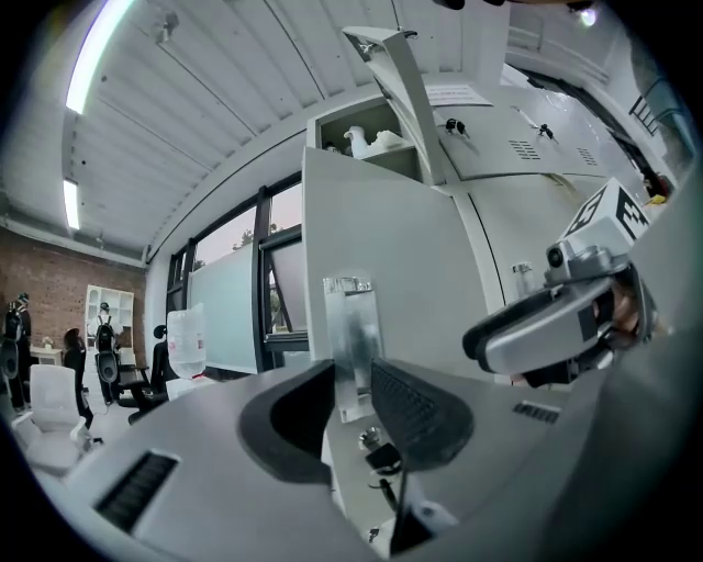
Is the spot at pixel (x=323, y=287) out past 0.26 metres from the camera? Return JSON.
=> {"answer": false}
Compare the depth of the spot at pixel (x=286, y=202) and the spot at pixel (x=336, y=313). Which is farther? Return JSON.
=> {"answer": "spot at pixel (x=286, y=202)"}
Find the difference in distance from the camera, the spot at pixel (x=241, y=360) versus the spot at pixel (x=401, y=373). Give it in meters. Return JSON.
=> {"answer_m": 1.258}
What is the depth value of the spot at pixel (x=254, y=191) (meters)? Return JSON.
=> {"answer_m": 1.586}
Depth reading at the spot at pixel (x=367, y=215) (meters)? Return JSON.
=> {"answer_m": 0.139}
